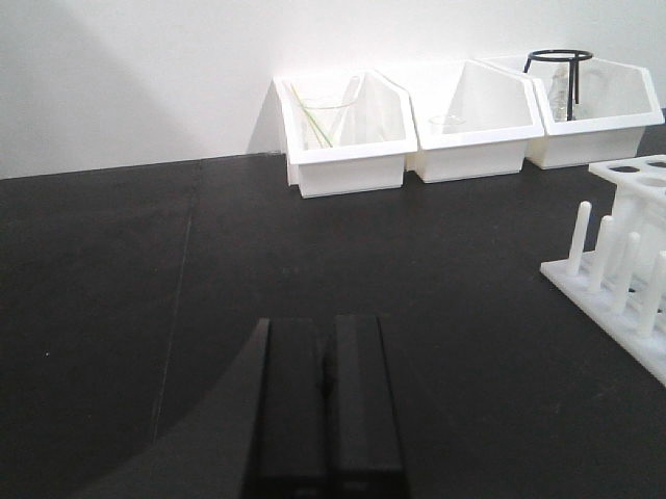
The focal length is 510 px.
<question>Is pixel (498, 371) more in the foreground than pixel (507, 164)?</question>
<answer>yes</answer>
<question>Work out how far pixel (496, 308) is from pixel (139, 352). In centimetres, please.</question>
<answer>28 cm</answer>
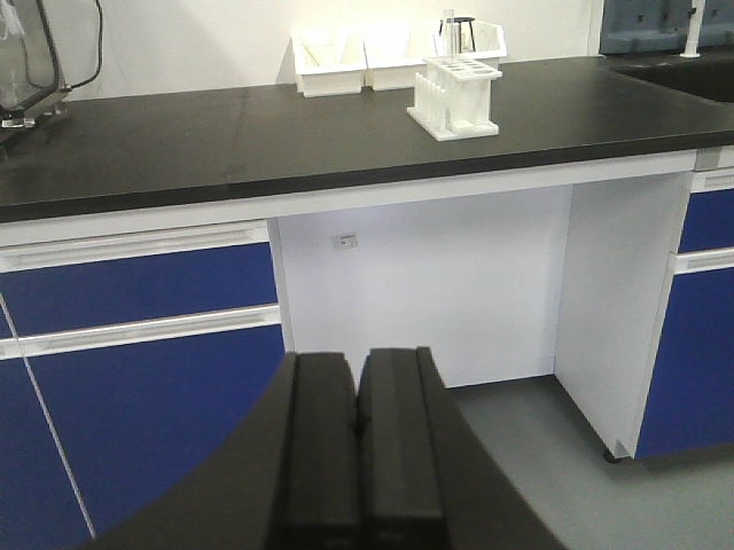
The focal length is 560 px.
<question>Is pixel (190, 380) more in the foreground than pixel (345, 346)?</question>
<answer>yes</answer>
<question>Work out how far pixel (502, 26) is from pixel (190, 380). In centimetres, please.</question>
<answer>115 cm</answer>
